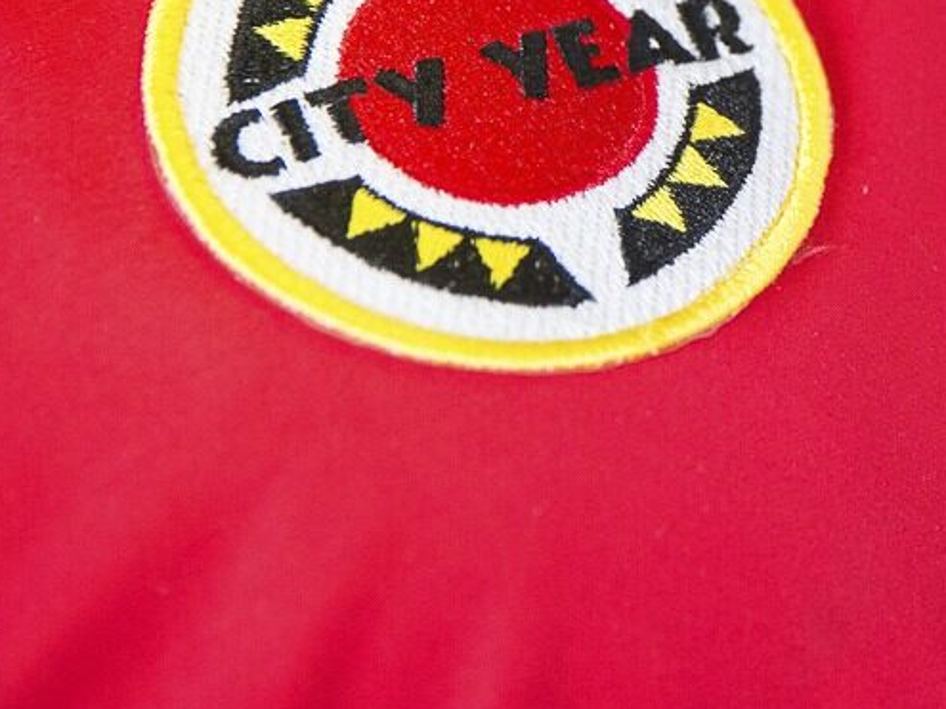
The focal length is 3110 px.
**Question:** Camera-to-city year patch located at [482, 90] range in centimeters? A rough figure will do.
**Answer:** 40 cm.

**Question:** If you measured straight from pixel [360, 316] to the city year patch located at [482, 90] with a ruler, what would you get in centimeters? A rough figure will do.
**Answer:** 3 cm.

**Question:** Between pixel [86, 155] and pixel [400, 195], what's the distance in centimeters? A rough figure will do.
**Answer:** 4 cm.

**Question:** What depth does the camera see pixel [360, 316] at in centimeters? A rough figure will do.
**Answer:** 38 cm.

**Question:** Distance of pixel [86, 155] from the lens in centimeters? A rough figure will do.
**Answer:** 39 cm.

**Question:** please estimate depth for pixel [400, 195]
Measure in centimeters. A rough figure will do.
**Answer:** 39 cm.

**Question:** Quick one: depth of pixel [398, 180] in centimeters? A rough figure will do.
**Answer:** 39 cm.

